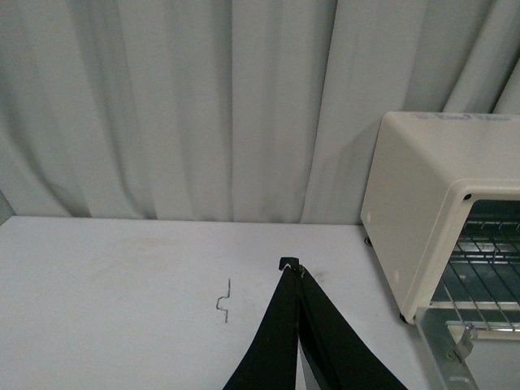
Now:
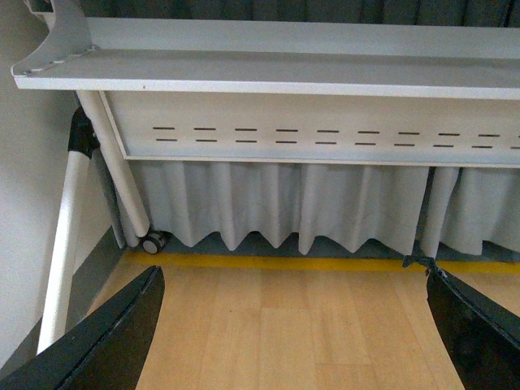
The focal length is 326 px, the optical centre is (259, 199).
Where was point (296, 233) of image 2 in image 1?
hidden
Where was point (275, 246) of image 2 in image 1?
hidden
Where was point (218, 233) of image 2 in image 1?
hidden
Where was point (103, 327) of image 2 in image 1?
on the gripper
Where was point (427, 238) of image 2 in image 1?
hidden
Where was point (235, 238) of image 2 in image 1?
hidden
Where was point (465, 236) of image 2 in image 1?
hidden
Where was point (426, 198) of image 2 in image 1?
hidden
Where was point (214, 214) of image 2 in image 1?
hidden
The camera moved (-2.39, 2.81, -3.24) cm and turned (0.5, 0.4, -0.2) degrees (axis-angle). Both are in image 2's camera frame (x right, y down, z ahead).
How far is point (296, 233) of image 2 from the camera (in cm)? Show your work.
Match in image 1: hidden, so can't triangulate
Depth by eye ≈ 96.9 cm
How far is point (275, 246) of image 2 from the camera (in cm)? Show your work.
Match in image 1: hidden, so can't triangulate
Depth by eye ≈ 90.3 cm
